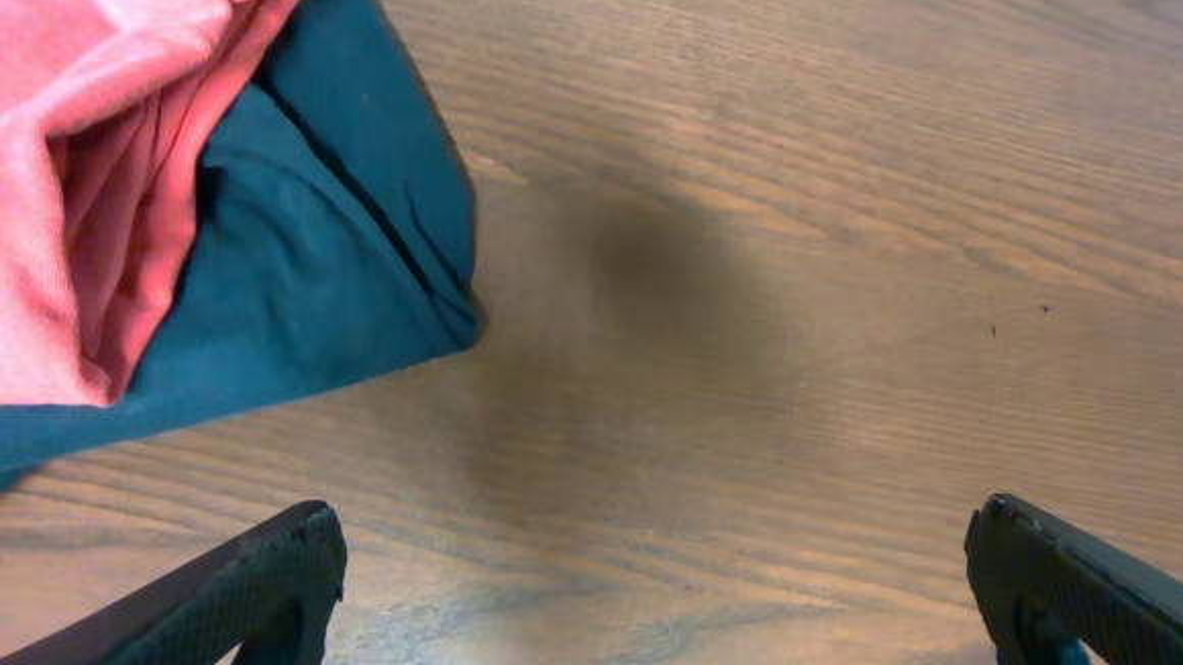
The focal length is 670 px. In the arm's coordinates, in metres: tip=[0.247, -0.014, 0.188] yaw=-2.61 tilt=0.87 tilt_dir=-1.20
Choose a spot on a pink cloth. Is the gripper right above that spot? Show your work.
Pink cloth: at (143, 11)
Spot straight below the gripper: (561, 561)
Gap right in the image ≈ -0.166 m
Gap up in the image ≈ 0.177 m
Image right, in the arm's axes = (cos(yaw), sin(yaw)) = (cos(-2.61), sin(-2.61)) = (-0.862, -0.507)
Image up, in the arm's axes = (-sin(yaw), cos(yaw)) = (0.507, -0.862)
Move = gap right × image right + gap up × image up = -0.166 × (-0.862, -0.507) + 0.177 × (0.507, -0.862) = (0.233, -0.068) m
Goal = tip + move = (0.247, -0.014) + (0.233, -0.068) = (0.480, -0.082) m
Length of the move = √(0.233² + (-0.068)²) = 0.243 m
Lined up (within 0.02 m)? 0.243 ≥ 0.02, so no
